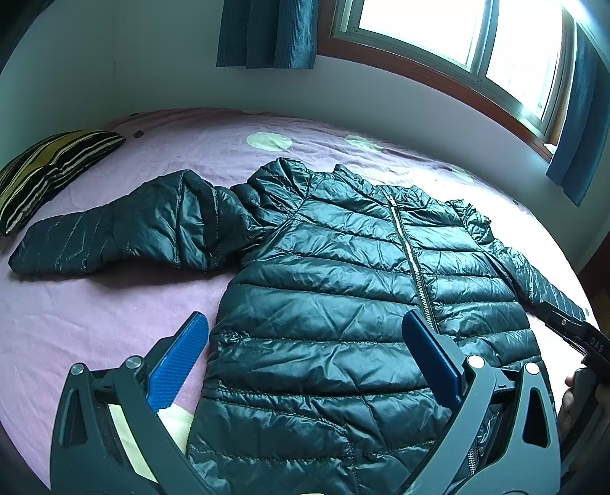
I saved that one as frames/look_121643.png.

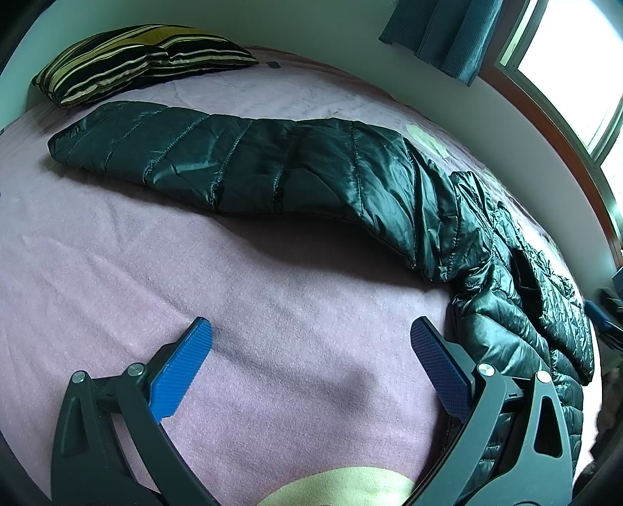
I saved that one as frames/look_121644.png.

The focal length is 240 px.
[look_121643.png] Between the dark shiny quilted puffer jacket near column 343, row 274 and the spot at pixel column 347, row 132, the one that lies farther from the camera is the spot at pixel column 347, row 132.
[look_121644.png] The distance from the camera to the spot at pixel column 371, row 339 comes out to 13.1 centimetres.
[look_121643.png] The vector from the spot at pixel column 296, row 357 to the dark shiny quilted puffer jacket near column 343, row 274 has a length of 10.4 centimetres.
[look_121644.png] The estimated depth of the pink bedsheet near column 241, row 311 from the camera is 11.7 centimetres.
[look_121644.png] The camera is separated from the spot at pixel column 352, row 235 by 17.4 centimetres.
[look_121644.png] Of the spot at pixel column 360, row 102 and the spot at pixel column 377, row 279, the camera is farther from the spot at pixel column 360, row 102.
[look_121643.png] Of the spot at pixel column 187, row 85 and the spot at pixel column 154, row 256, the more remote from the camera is the spot at pixel column 187, row 85.
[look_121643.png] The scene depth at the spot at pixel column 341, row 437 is 12.1 centimetres.
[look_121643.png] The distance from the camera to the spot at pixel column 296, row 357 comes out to 16.3 centimetres.
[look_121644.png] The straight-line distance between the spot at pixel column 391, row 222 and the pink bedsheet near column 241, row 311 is 10.1 centimetres.
